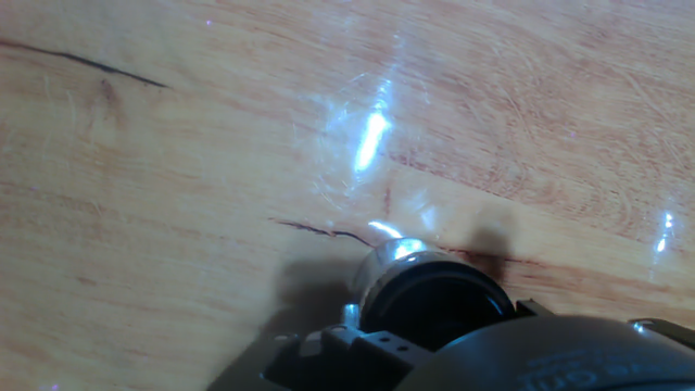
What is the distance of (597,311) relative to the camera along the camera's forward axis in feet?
1.018

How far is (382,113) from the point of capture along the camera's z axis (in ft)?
1.003

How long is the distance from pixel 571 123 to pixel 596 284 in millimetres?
102

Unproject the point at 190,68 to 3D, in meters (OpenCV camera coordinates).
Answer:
(-0.100, -0.079, 0.302)

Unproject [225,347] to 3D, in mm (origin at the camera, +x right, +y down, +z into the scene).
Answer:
(-80, 92, 304)

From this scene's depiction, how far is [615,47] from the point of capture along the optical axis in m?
0.310

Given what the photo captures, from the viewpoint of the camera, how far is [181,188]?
30.2 cm

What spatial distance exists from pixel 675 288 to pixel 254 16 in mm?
314

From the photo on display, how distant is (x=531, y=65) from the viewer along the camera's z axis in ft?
1.011

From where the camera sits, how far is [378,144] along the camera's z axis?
0.306 meters

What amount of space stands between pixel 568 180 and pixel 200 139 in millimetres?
230

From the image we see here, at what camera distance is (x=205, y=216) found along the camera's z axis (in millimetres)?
303

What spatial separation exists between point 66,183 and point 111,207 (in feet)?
0.100

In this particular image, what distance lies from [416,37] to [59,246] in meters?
0.254

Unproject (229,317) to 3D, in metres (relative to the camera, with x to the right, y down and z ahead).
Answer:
(-0.077, 0.074, 0.304)

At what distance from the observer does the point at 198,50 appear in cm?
30.2

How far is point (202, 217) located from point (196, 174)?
27 millimetres

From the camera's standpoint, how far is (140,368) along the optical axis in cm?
30.2
